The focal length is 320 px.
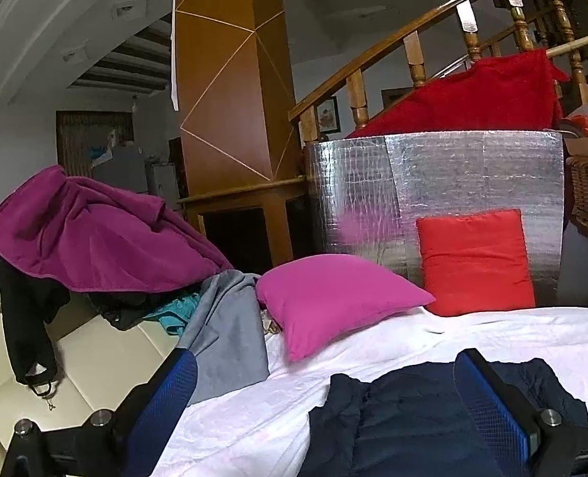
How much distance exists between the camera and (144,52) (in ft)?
10.31

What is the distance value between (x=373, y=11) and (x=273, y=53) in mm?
3228

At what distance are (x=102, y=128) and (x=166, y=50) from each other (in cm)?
158.0

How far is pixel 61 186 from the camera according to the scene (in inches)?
23.79

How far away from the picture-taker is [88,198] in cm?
70.1

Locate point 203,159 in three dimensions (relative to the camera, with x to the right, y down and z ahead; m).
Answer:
(-0.349, -0.308, 1.158)

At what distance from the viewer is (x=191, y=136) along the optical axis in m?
1.16

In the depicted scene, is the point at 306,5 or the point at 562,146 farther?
the point at 306,5

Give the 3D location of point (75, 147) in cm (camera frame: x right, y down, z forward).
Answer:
(-311.9, -133.1, 356.0)

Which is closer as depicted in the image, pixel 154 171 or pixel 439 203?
pixel 439 203

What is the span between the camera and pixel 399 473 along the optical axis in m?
0.33

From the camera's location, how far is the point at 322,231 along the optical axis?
4.246ft

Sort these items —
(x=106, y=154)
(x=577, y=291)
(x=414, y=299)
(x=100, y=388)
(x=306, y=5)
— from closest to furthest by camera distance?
(x=100, y=388), (x=414, y=299), (x=577, y=291), (x=306, y=5), (x=106, y=154)

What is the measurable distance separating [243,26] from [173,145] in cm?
394.2

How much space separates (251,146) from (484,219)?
88.6 centimetres

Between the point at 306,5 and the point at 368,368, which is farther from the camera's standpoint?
the point at 306,5

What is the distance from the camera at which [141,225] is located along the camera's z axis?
0.78m

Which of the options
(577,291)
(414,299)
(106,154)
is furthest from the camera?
(106,154)

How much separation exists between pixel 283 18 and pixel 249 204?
946 millimetres

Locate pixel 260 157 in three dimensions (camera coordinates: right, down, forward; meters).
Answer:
(-0.119, -0.285, 1.082)

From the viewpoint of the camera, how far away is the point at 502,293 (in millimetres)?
854

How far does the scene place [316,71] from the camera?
4109mm

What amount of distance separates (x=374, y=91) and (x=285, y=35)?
3.15 meters
